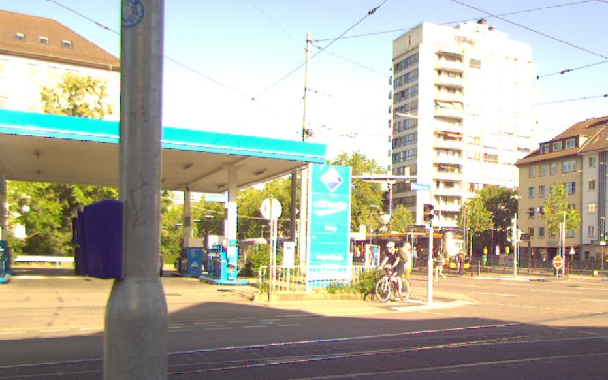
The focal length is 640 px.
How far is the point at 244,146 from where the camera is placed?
2365cm

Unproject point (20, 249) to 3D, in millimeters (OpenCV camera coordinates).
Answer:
(-20520, 4392, 51698)

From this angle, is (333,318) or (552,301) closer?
(333,318)

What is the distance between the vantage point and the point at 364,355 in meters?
8.04

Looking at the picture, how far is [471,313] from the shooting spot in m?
14.0

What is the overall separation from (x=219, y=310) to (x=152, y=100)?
551 inches

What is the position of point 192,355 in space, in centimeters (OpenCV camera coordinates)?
(-137, 199, 823)

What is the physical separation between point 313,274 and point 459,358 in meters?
12.0

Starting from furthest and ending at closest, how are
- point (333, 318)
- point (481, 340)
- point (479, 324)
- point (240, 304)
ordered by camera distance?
point (240, 304) → point (333, 318) → point (479, 324) → point (481, 340)

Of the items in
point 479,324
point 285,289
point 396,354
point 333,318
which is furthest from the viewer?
point 285,289

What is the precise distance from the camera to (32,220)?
47792 millimetres

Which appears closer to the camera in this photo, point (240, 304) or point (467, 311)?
point (467, 311)

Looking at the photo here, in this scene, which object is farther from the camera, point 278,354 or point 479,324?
point 479,324

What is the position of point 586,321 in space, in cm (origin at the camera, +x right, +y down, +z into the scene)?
(555, 248, 1186)

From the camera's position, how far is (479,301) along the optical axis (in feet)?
57.1

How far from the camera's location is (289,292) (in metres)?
18.4

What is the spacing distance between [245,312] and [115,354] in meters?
6.68

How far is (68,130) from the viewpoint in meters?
21.8

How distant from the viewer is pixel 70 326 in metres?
12.7

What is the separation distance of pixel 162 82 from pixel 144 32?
0.21 meters

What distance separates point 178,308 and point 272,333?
18.1ft

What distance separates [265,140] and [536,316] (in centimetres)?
1359

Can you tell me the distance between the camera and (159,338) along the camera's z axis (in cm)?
1008
